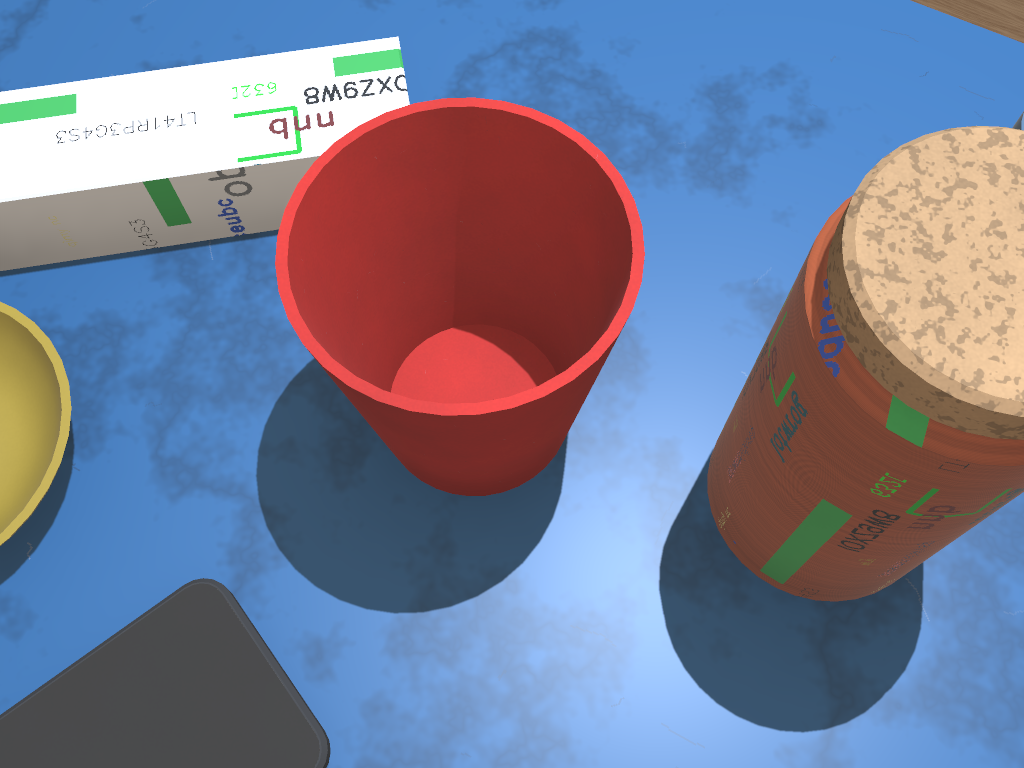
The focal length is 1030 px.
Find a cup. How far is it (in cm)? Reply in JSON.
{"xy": [462, 282], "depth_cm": 33.9}
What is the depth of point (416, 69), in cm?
41.1
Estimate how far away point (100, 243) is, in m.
0.37
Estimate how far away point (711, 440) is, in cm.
34.5
